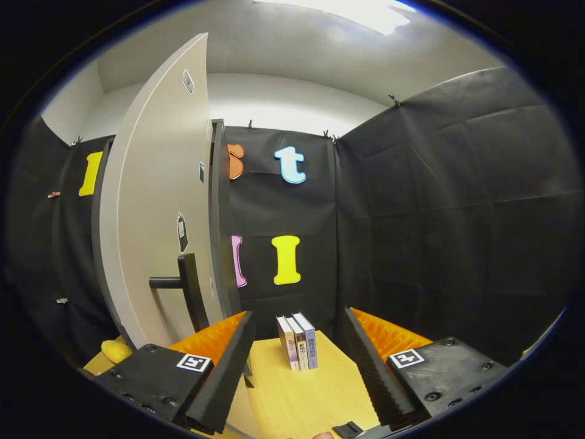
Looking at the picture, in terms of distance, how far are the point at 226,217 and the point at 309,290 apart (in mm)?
710

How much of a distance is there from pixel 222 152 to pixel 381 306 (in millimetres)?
905

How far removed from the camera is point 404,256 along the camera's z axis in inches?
26.01

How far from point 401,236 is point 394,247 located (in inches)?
2.61

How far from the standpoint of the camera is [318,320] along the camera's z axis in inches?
39.08

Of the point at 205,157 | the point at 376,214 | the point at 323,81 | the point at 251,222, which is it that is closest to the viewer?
the point at 205,157

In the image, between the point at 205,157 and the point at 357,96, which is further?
the point at 357,96

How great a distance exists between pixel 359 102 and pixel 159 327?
7.035ft

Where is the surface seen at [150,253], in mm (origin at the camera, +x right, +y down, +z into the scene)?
(-101, 26, 110)

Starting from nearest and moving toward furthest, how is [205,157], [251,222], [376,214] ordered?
1. [205,157]
2. [376,214]
3. [251,222]

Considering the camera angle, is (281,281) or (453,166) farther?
(281,281)

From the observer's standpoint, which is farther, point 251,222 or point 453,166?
point 251,222

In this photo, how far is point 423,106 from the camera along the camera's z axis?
529 millimetres

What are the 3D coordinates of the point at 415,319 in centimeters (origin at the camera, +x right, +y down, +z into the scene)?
(47.2, 43.2, 54.9)

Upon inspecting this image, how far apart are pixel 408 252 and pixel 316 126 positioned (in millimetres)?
1104

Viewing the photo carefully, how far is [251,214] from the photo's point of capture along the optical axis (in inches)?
37.77

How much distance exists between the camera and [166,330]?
0.316ft

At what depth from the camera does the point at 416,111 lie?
0.566m

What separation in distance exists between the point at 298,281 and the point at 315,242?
25.8cm

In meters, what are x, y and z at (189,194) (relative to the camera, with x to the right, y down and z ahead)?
(-0.142, -0.040, 0.242)

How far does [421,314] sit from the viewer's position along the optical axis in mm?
530

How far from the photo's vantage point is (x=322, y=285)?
1.033 metres

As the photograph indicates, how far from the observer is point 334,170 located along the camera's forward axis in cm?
117.1
